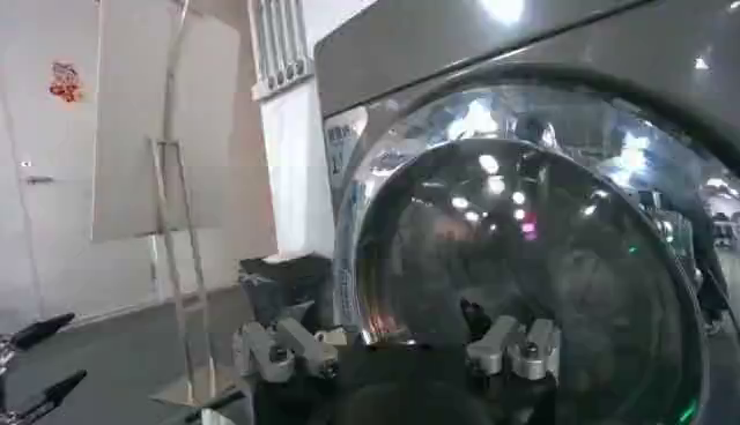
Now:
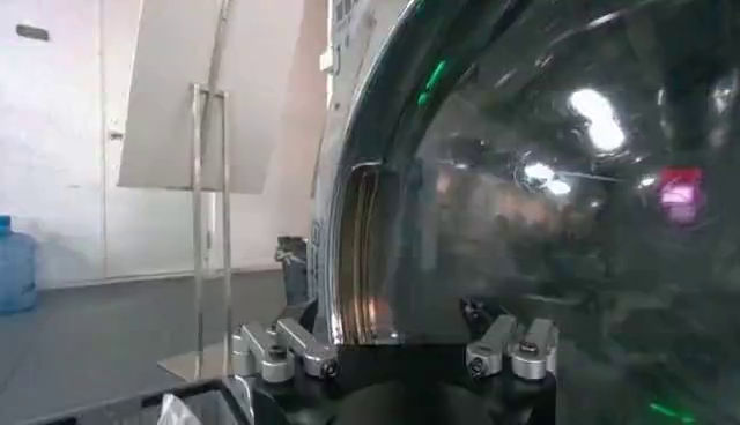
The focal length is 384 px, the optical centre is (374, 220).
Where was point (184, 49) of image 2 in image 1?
[138, 107]
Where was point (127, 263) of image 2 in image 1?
[67, 309]
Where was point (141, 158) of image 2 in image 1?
[113, 213]
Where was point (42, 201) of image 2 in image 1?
out of view
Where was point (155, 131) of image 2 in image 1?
[122, 185]
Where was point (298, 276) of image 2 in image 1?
[272, 294]
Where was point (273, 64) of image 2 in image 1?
[218, 107]
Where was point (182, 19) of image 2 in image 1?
[133, 81]
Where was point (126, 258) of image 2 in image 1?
[65, 303]
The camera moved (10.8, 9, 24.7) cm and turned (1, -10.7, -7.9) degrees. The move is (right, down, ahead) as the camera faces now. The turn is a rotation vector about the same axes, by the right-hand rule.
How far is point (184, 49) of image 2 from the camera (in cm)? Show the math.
Match in image 1: (138, 107)
Lens distortion: small
Corrected for the turn = (138, 107) rotated by (-1, 10.7, 7.9) degrees = (243, 100)
Disparity in x = 243 - 184 = 59 px
Pixels from centre = 243 - 374 = -131 px
Depth = (focal length * move right - pixels from centre * move ahead) / disparity = (384 * 10.8 - (-131) * 24.7) / 59 = (4147.2 - (-3235.7)) / 59 = 7382.9 / 59 = 125.1 cm
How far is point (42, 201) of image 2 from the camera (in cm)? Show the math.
Match in image 1: out of view, so can't triangulate
Depth: about 252.8 cm
